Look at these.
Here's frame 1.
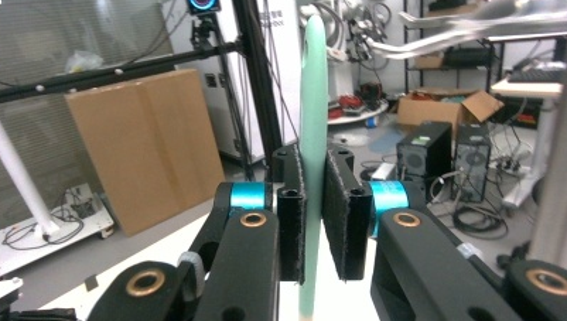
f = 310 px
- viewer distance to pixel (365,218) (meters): 0.08
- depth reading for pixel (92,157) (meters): 1.69
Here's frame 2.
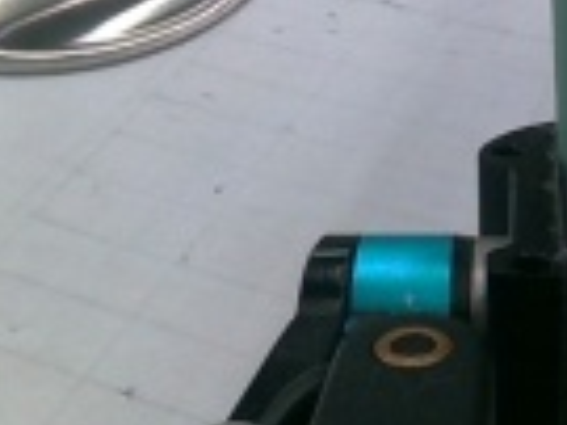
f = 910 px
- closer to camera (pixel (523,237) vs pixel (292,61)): pixel (523,237)
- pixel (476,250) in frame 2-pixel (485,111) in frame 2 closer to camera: pixel (476,250) in frame 2
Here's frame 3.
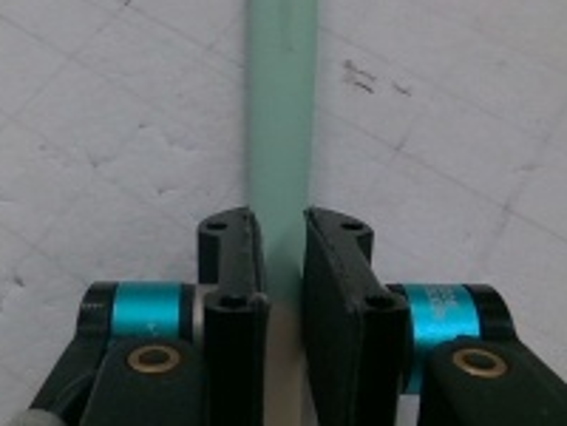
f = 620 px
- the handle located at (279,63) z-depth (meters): 0.13
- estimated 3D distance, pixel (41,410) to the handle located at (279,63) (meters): 0.09
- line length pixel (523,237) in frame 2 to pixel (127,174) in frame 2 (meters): 0.23
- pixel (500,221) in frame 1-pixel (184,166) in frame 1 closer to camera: pixel (500,221) in frame 1
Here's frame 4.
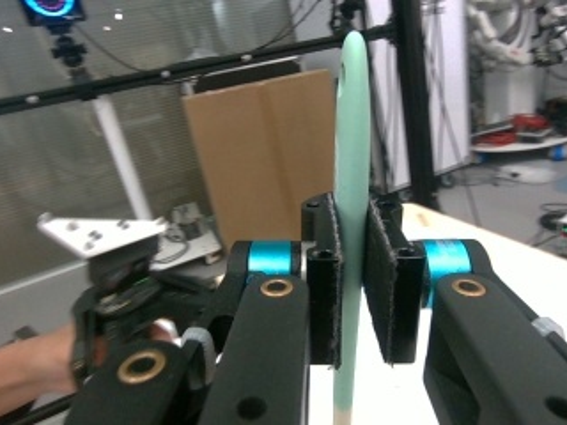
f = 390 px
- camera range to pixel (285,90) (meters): 1.93
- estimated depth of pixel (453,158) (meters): 2.54
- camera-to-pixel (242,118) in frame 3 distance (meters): 0.13
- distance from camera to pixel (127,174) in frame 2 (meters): 0.29
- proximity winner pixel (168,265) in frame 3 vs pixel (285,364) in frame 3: pixel (285,364) in frame 3
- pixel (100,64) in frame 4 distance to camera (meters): 2.33
